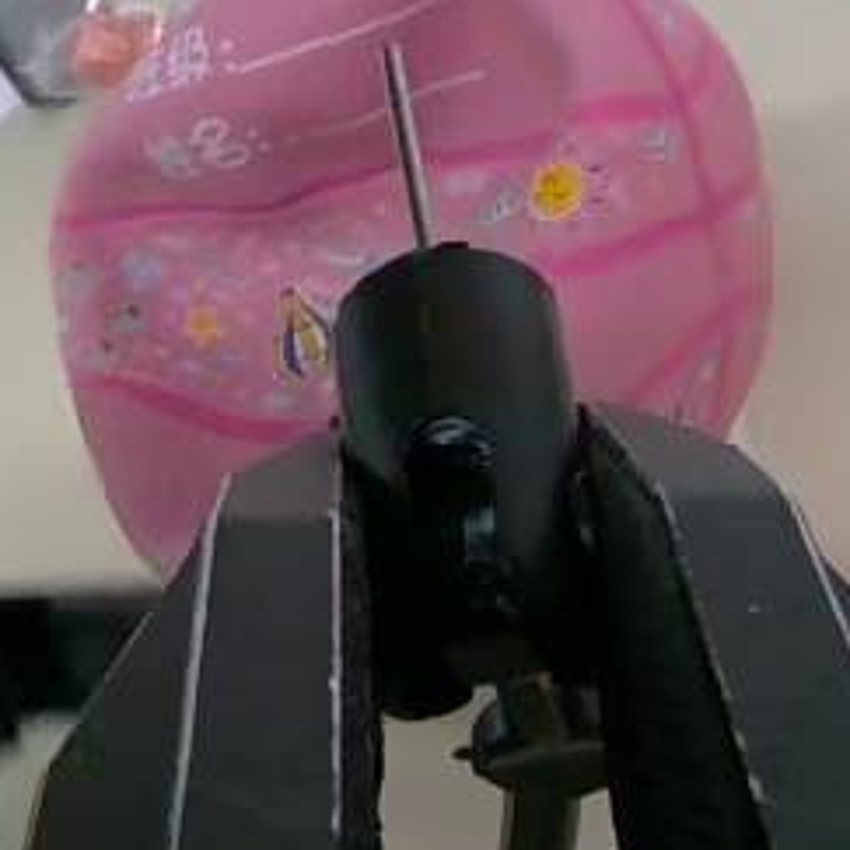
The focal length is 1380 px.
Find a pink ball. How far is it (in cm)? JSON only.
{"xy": [232, 197], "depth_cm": 32.4}
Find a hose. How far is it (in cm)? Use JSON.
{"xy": [533, 823], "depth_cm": 10.5}
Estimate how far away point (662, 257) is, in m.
0.253
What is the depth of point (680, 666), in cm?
7.0
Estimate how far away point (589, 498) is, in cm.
9.1
